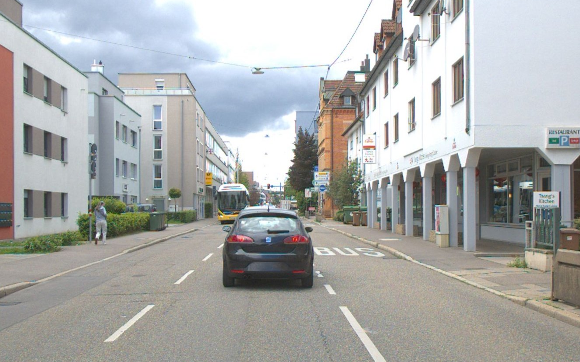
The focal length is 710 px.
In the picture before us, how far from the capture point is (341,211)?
6369cm

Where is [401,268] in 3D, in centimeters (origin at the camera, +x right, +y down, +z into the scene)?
(276, 209, 1754)

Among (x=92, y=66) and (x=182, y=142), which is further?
(x=182, y=142)

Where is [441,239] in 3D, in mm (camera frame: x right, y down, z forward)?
(5332, 1958, 24807)

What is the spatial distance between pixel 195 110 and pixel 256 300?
6198cm

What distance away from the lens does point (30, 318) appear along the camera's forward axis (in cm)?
1002

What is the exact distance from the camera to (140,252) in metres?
24.4

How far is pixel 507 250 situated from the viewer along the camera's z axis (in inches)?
871

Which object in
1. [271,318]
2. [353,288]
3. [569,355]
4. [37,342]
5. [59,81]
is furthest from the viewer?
[59,81]

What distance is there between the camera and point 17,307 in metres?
11.3

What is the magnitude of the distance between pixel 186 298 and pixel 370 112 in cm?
3632

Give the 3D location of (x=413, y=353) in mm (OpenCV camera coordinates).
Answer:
(1297, 1729, 7365)

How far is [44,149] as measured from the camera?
121 ft

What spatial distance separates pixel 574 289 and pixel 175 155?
61.2 m

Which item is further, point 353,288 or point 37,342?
point 353,288

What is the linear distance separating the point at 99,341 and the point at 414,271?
1035 centimetres

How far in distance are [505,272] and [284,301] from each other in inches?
262

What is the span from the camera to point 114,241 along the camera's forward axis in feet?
92.8

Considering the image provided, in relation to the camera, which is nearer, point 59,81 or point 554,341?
point 554,341

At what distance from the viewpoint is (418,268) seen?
57.6 ft

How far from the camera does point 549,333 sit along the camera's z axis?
8.78 m

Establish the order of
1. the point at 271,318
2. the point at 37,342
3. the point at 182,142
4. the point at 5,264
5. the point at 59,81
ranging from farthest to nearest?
the point at 182,142 → the point at 59,81 → the point at 5,264 → the point at 271,318 → the point at 37,342

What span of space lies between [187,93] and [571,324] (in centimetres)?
6337
